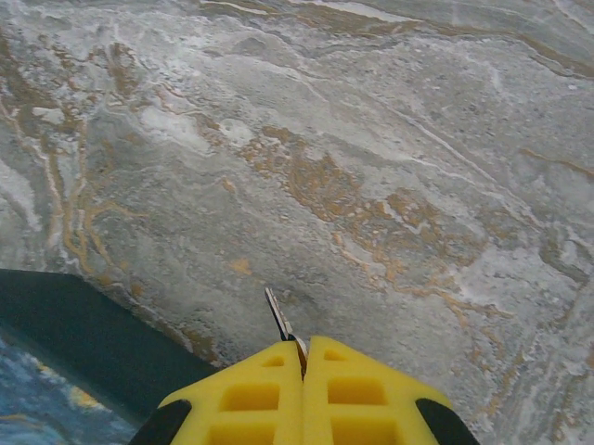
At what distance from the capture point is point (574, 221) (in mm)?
171

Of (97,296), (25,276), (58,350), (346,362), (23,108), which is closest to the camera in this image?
(346,362)

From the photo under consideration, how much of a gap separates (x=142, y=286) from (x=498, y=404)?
165 millimetres

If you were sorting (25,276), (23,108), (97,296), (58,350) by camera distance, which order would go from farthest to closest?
(23,108) > (97,296) > (25,276) > (58,350)

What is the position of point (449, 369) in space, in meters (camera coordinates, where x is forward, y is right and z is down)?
(0.158, 0.066, 0.064)

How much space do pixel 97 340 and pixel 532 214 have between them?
190 mm

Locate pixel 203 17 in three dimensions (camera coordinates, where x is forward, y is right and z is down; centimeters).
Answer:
(19.0, -5.0, -10.9)

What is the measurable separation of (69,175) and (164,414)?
0.15 m

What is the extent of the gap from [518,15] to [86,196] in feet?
0.79

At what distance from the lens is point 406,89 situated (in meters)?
0.18

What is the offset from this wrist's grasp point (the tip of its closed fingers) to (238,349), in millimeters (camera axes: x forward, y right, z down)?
(65, -27, 20)

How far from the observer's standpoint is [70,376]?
0.09 metres

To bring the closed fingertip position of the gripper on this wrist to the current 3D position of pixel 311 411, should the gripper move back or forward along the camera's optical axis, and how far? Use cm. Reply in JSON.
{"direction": "back", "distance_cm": 3.3}

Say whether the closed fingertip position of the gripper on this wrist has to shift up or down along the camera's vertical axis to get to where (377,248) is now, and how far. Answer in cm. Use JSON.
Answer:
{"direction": "up", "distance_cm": 2.3}

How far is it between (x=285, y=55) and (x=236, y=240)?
0.325 feet

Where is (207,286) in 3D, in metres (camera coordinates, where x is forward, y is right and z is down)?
(0.164, -0.041, 0.029)

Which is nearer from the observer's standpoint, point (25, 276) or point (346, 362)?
point (346, 362)

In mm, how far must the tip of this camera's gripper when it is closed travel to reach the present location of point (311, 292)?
71

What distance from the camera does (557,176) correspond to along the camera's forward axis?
0.17 metres

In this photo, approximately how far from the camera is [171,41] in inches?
7.36

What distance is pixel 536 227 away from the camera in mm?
170

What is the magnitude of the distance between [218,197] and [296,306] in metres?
0.06

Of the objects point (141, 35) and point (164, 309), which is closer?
point (164, 309)

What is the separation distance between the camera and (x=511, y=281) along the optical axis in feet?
0.54

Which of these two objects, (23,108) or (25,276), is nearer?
(25,276)

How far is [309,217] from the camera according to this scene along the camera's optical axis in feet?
0.56

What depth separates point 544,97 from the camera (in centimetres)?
18.3
